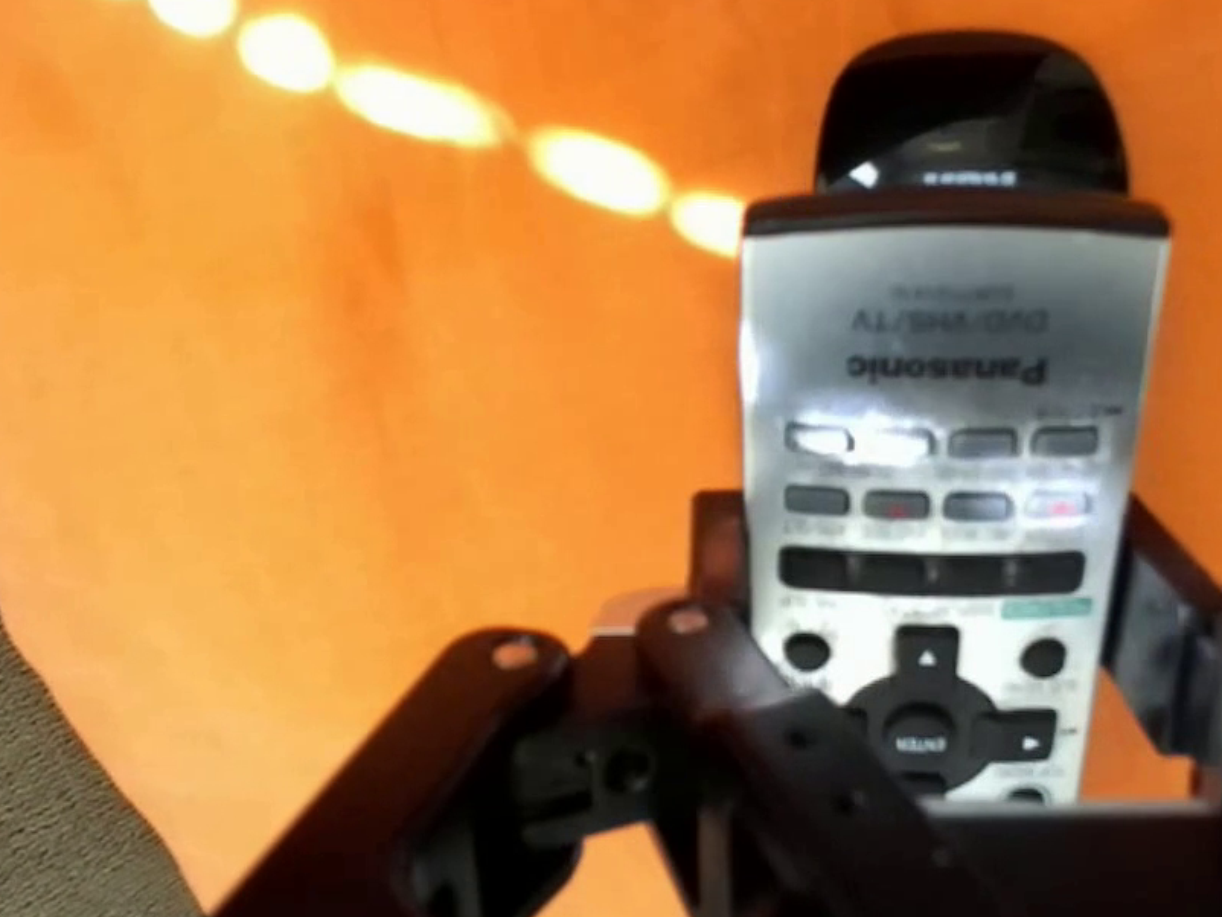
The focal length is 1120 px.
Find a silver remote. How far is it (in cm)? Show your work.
Location: (948, 306)
Opposite edges: (744, 486), (1127, 499)
Size in pixels = sqrt((1127 - 744)**2 + (499 - 486)**2) = 383 px
Actual size ~ 4.8 cm
Depth = focal length * actual size / size in pixels = 1120 * 4.8 / 383 = 14.0 cm
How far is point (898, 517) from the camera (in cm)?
14.4
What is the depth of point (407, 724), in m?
0.106
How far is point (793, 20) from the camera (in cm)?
17.8
